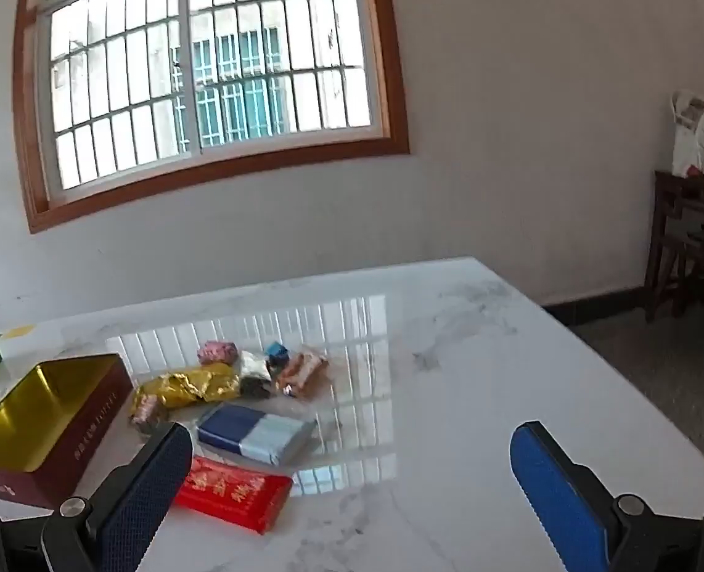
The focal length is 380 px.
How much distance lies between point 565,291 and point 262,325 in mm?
1558

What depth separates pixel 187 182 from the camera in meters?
1.216

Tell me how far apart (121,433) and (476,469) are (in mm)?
380

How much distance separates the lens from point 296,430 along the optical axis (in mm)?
322

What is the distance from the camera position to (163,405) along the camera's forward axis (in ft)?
1.220

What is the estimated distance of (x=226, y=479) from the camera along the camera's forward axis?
0.270 meters

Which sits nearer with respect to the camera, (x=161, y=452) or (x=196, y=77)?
(x=161, y=452)

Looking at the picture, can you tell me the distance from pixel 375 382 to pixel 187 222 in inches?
43.13

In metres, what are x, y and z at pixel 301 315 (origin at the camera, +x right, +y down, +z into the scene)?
(-0.083, 0.049, 0.619)

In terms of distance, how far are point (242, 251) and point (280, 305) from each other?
730 mm

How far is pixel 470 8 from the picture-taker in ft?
3.712

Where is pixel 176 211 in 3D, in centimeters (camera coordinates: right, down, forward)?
(-62.5, -27.4, 124.0)

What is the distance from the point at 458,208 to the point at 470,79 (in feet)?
1.704

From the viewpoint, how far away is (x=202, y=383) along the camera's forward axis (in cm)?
40.0

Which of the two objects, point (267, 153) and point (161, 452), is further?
point (267, 153)

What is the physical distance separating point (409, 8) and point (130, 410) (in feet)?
4.815

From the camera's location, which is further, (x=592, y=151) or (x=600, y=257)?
(x=600, y=257)

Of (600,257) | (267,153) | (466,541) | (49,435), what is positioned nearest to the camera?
(466,541)

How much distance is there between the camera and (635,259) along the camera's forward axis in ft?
5.404

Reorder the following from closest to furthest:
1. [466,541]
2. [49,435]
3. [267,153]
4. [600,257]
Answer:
[466,541], [49,435], [267,153], [600,257]

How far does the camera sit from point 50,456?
0.249 metres

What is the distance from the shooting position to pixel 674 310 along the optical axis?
1607 mm

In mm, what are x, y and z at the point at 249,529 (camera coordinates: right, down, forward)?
(-79, 185, 240)
